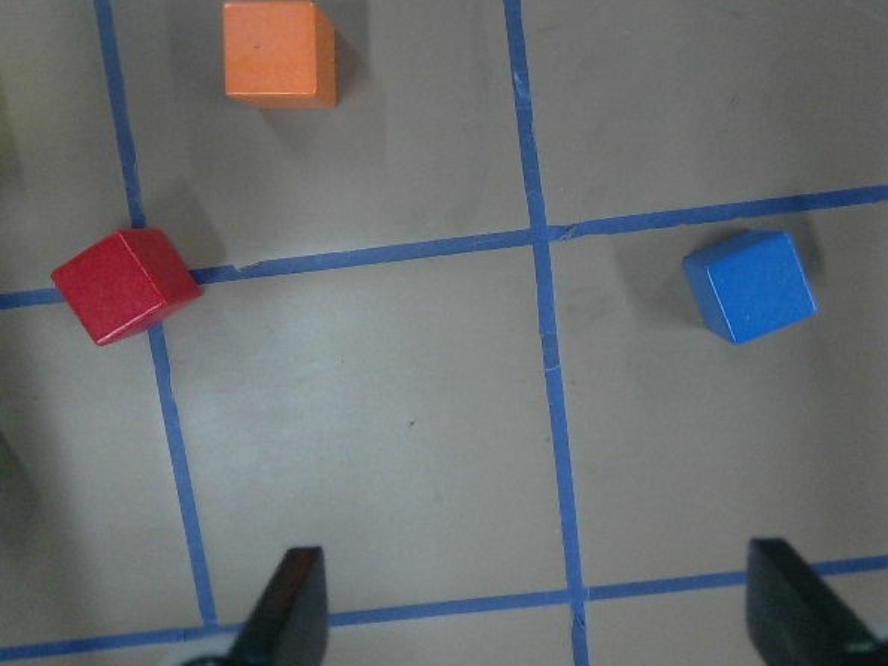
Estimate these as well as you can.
Q1. Reading the objects left to right like words in a sentence, does the blue block at x=748, y=281 come before or after the red block at x=127, y=281?
A1. After

Q2. If the gripper slid straight sideways into the red block at x=127, y=281, which side of the red block at x=127, y=281, as the camera sees it, would take the hit, right or left?
A2. Right

Q3. Of left or right, which half of the picture contains the blue block at x=748, y=281?
A3. Right

